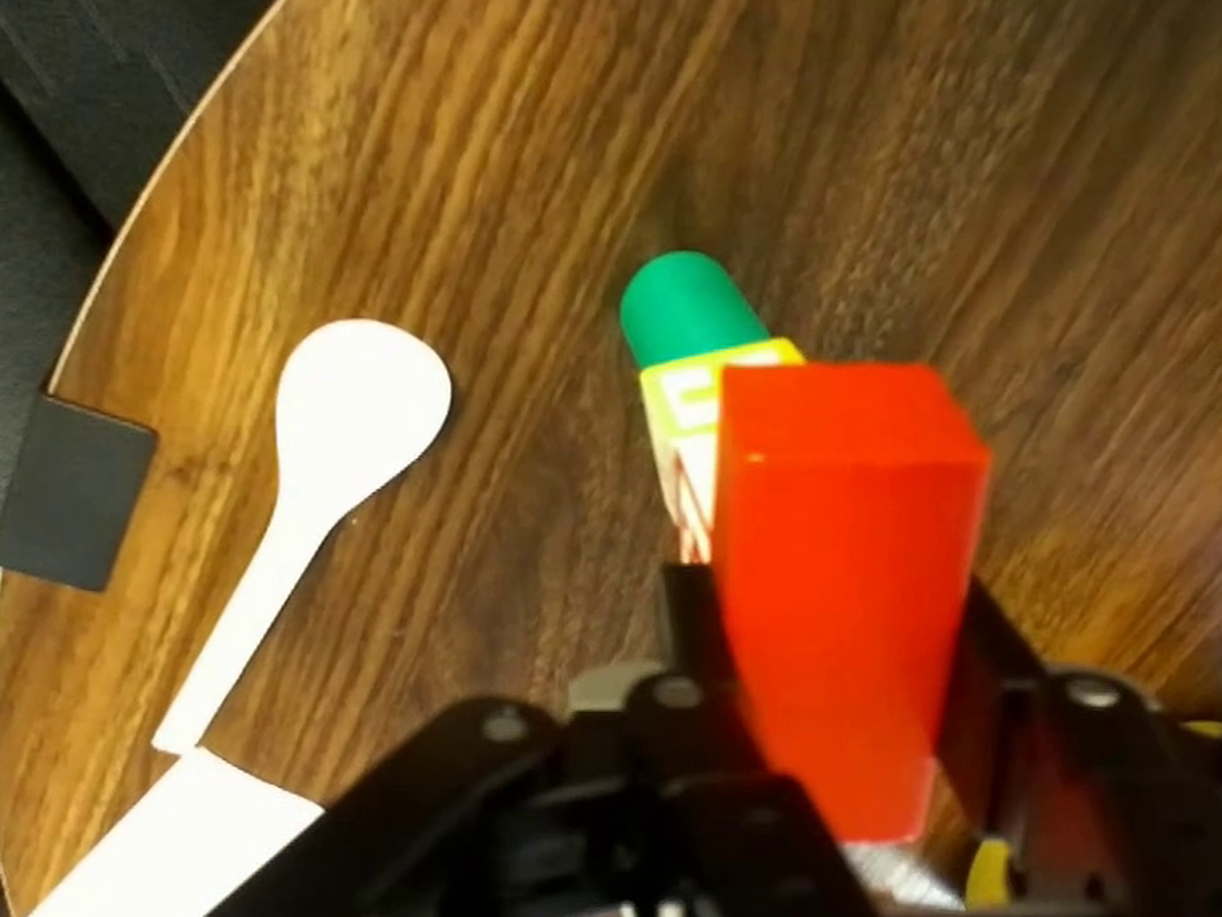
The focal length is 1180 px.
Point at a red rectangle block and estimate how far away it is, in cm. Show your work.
Location: (849, 449)
Endpoints: (721, 592), (961, 608)
Apparent size = √((961 − 721)² + (608 − 592)²) = 241 px
Physical size ≈ 3.0 cm
Distance from the camera = focal length × physical size / apparent size = 1180 × 3.0 / 241 = 14.7 cm
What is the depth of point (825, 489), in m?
0.138
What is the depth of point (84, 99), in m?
1.183
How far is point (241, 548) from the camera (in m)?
0.301
